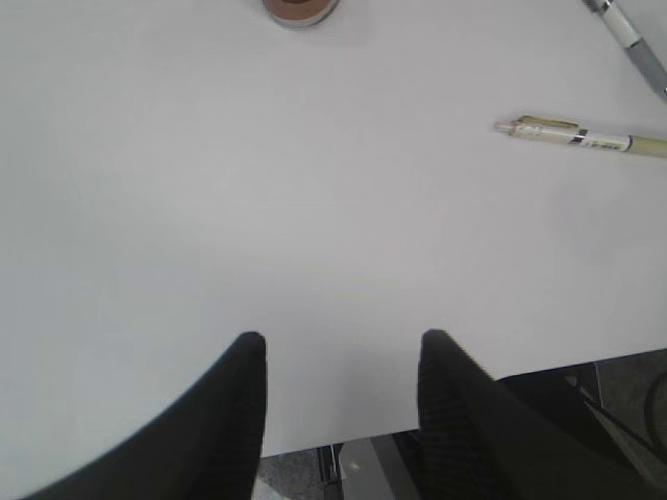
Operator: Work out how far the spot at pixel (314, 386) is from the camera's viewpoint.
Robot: 348 mm
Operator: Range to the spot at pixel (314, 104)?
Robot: 354 mm
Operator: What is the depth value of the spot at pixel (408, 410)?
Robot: 354 mm
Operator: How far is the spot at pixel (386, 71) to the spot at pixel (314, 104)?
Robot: 56 mm
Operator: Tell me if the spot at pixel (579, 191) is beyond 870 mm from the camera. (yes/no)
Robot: No
